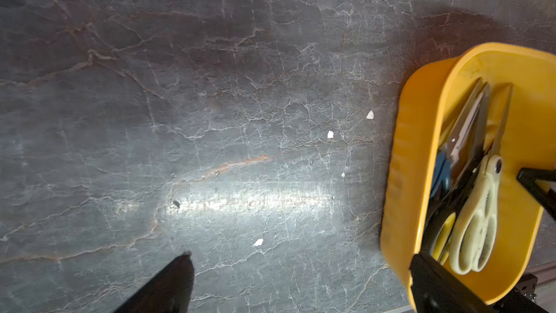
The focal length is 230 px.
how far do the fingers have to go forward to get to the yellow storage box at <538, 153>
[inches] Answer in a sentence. The approach-axis offset between the TCP and the yellow storage box at <538, 153> is 5.9 in.
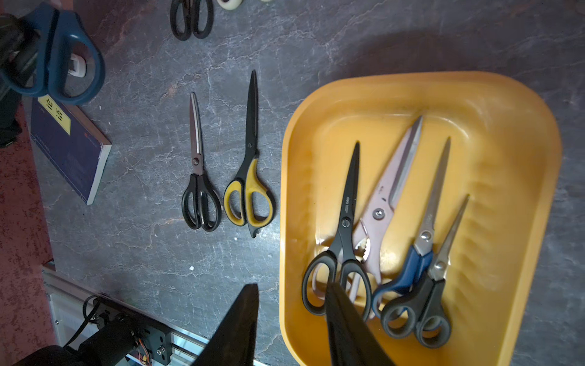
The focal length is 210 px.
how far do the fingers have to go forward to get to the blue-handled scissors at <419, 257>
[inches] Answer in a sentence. The approach-axis offset between the TCP and the blue-handled scissors at <419, 257> is 3.3 in.
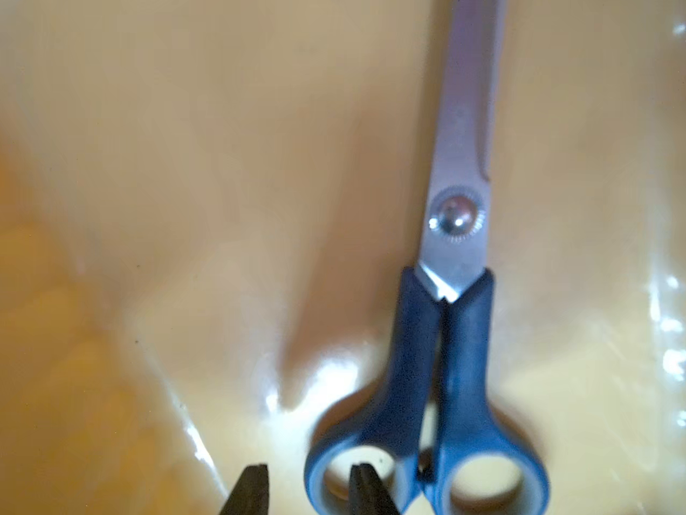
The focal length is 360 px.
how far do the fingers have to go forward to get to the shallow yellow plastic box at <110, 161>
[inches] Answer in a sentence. The approach-axis offset between the TCP and the shallow yellow plastic box at <110, 161> is 1.3 in.
